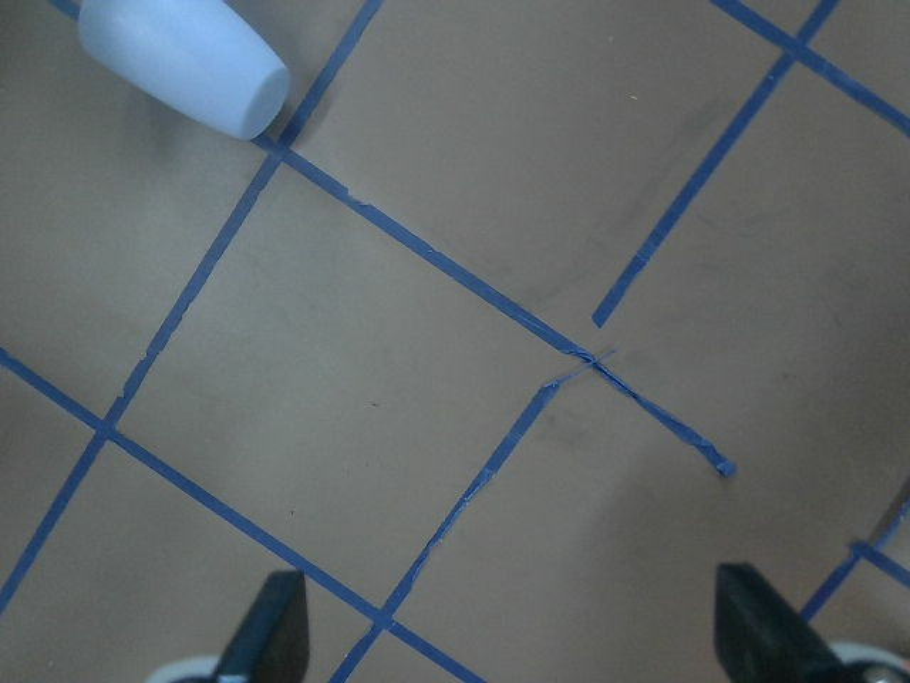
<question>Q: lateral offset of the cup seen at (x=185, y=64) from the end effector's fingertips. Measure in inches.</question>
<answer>left: 6.9</answer>
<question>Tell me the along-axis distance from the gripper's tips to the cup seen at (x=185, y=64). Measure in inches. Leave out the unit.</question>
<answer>9.7</answer>
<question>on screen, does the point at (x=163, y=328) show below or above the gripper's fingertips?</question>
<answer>above</answer>
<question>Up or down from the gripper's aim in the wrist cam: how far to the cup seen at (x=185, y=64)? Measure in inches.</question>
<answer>up: 7.8</answer>
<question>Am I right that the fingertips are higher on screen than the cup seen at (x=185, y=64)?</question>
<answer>no</answer>
